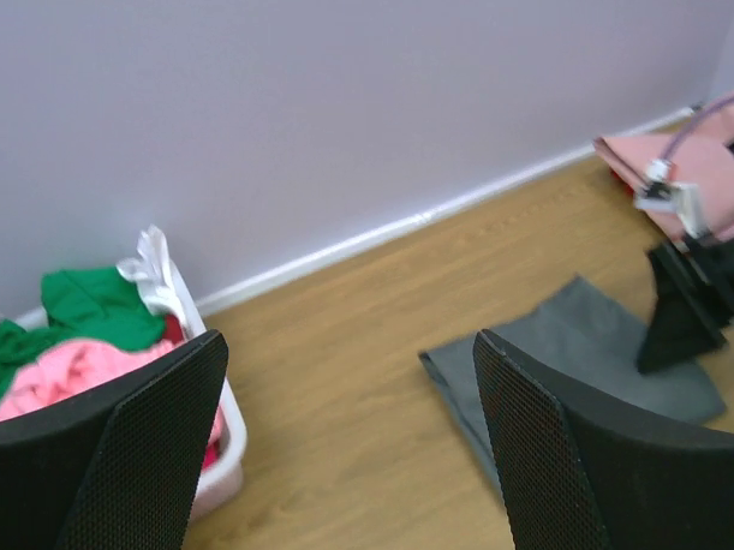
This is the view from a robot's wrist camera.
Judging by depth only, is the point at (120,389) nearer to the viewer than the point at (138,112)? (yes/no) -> Yes
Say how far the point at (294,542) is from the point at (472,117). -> 0.576m
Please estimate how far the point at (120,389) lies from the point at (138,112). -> 0.501m
